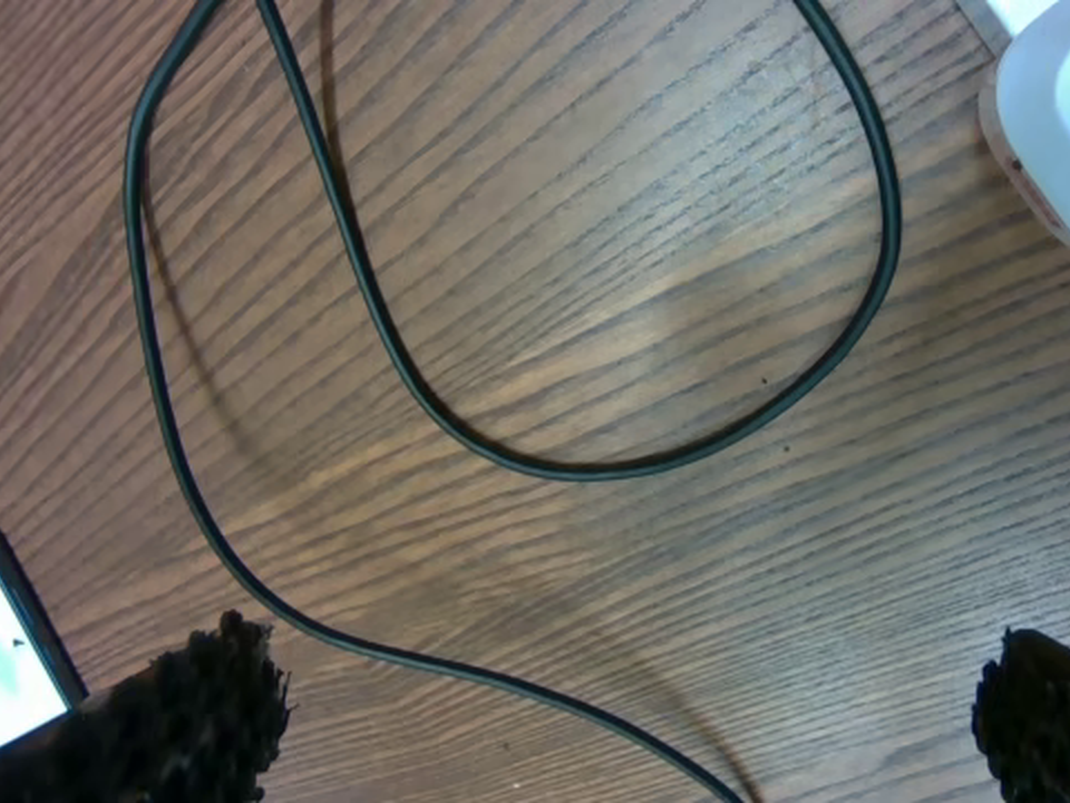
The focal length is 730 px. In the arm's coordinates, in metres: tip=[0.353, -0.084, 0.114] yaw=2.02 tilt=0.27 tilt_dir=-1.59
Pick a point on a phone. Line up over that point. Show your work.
Phone: at (12, 672)
Where the gripper would land: (751, 396)
Gap right in the image: about -0.329 m
Gap up in the image: about -0.158 m
Image right, in the arm's axes = (cos(yaw), sin(yaw)) = (cos(2.02), sin(2.02)) = (-0.434, 0.901)
Image up, in the arm's axes = (-sin(yaw), cos(yaw)) = (-0.901, -0.434)
Move = gap right * image right + gap up * image up = -0.329 * (-0.434, 0.901) + (-0.158) * (-0.901, -0.434) = (0.285, -0.228) m
New position = tip + move = (0.353, -0.084) + (0.285, -0.228) = (0.638, -0.312) m
Length of the move = sqrt(0.285^2 + (-0.228)^2) = 0.365 m
Already lined up (within 0.02 m)? 0.365 >= 0.02, so no
